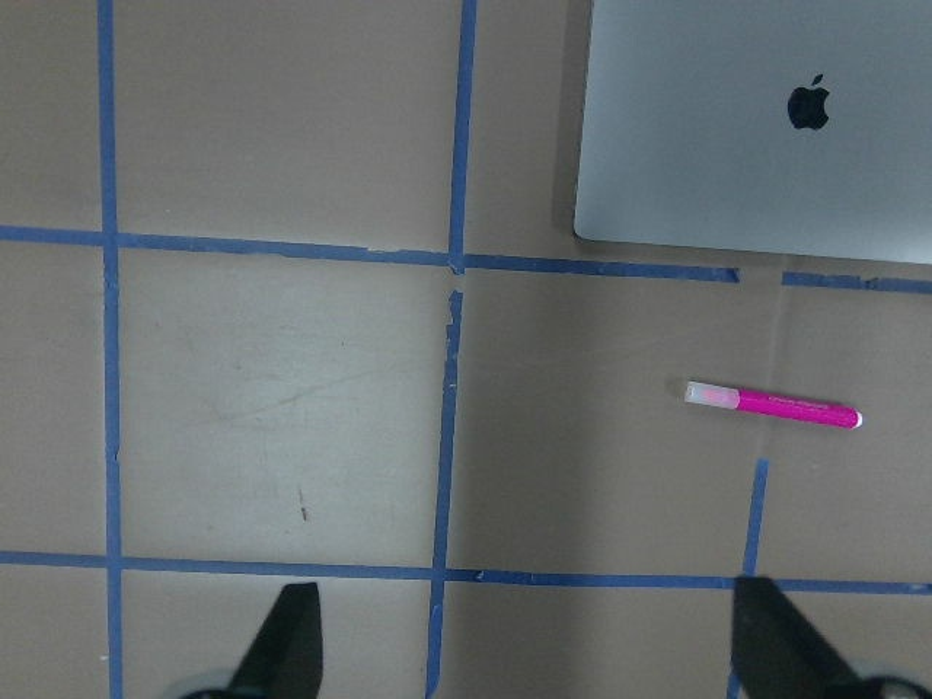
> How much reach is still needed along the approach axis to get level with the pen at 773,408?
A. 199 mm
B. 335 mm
B. 335 mm
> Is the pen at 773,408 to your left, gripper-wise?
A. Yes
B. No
B. No
